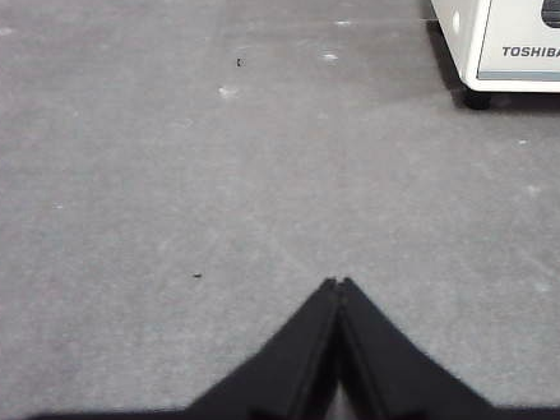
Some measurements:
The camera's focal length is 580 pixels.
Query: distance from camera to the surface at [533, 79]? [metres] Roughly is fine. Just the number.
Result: 0.37
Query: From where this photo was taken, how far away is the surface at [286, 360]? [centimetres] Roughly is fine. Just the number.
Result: 9
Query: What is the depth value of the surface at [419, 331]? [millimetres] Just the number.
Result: 254
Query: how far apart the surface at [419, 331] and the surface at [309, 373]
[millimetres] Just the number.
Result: 176
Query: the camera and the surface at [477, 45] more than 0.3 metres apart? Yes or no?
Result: yes
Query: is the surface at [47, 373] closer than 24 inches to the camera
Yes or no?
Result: yes
